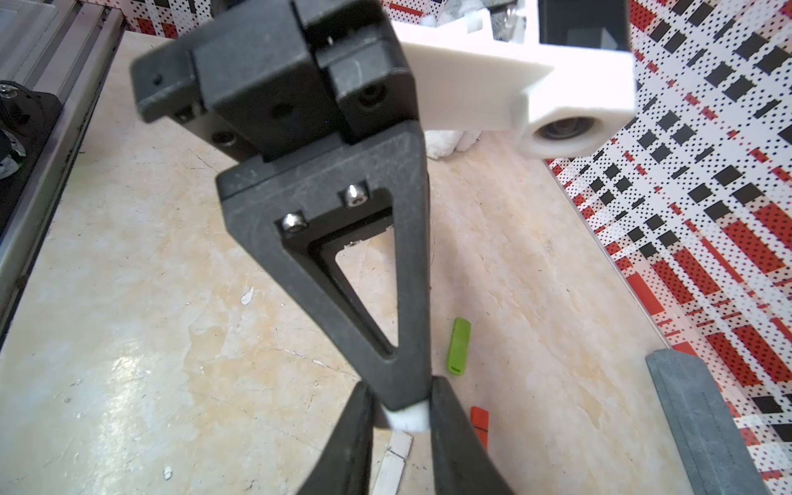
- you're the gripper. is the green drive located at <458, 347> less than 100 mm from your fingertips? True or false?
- False.
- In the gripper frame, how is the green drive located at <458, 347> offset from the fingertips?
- 63 mm to the right, 140 mm down and 160 mm forward.
